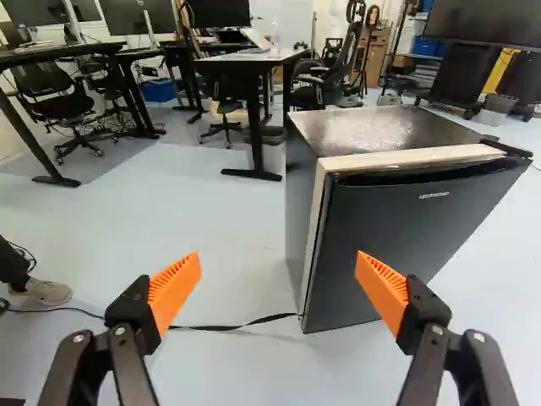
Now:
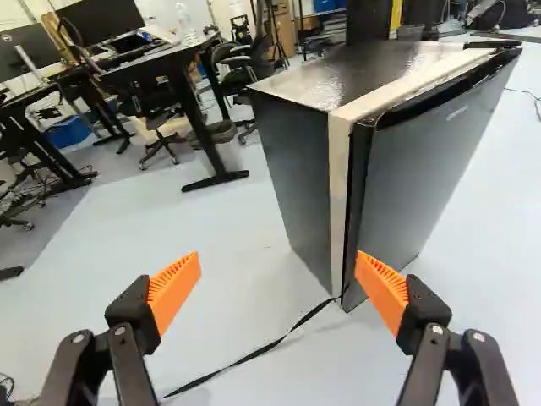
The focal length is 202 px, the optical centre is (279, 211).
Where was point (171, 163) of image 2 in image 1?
[224, 146]
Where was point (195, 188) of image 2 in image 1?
[233, 174]
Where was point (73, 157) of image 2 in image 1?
[153, 112]
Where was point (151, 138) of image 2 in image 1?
[218, 119]
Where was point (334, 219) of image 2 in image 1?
[309, 243]
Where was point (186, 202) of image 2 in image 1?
[221, 184]
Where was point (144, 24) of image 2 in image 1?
[249, 24]
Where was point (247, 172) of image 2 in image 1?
[280, 176]
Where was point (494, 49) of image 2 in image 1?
[505, 152]
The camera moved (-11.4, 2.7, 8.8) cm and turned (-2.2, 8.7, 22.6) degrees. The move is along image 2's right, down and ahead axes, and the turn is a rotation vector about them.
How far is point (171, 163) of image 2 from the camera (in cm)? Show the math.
Match in image 1: (224, 146)
Lens distortion: small
Corrected for the turn = (224, 146) rotated by (2.2, -8.7, -22.6) degrees = (165, 168)
Parallax in x = 165 - 171 = -6 px, too small to triangulate
Depth by eye ~ 209.5 cm
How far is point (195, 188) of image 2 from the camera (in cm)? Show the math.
Match in image 1: (233, 174)
Lens distortion: small
Corrected for the turn = (233, 174) rotated by (2.2, -8.7, -22.6) degrees = (187, 192)
Parallax in x = 187 - 195 = -8 px, too small to triangulate
Depth by eye ~ 164.0 cm
